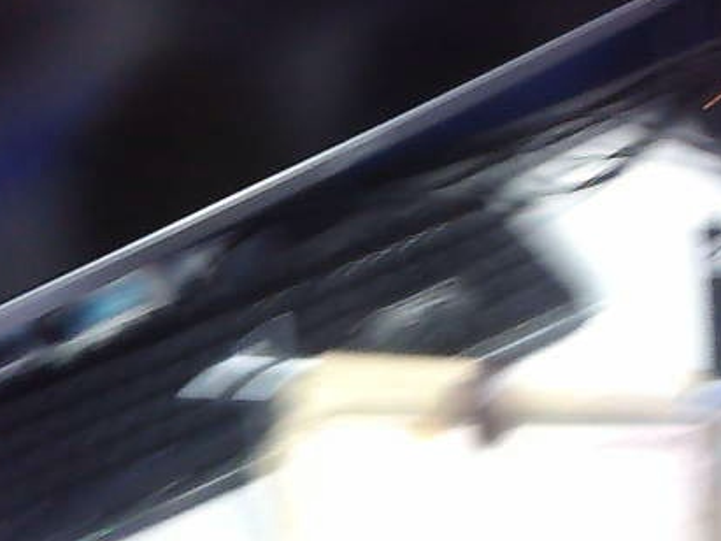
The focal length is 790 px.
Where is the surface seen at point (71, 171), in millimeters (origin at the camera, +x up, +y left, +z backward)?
(49, 142, -401)

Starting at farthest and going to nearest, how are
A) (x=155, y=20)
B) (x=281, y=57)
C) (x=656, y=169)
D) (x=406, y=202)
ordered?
(x=656, y=169) > (x=406, y=202) > (x=281, y=57) > (x=155, y=20)

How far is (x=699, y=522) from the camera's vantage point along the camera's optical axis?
30.5 cm

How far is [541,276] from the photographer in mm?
519

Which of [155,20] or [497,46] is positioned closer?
[155,20]

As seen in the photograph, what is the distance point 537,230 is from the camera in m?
0.546

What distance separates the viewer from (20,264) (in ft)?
1.344

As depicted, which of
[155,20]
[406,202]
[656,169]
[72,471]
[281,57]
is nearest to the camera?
[155,20]

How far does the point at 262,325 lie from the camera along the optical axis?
1.736 feet

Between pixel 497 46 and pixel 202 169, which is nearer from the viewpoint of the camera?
pixel 202 169

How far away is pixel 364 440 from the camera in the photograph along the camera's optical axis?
0.327 meters

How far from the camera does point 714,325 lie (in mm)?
520

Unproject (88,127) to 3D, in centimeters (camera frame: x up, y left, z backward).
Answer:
(6.9, 13.2, -39.6)

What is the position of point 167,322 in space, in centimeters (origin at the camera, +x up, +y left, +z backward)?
(-3.5, 13.1, -54.5)

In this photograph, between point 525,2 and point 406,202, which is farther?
point 406,202

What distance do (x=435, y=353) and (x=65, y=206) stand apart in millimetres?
228

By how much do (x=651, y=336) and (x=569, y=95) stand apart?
1.008 ft

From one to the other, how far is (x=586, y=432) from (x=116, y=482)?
11.38 inches

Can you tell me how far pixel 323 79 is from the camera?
0.455 meters

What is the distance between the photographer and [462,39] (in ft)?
1.626

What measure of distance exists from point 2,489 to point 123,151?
0.217m

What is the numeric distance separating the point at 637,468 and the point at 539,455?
0.121 ft

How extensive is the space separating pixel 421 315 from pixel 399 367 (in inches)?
7.46
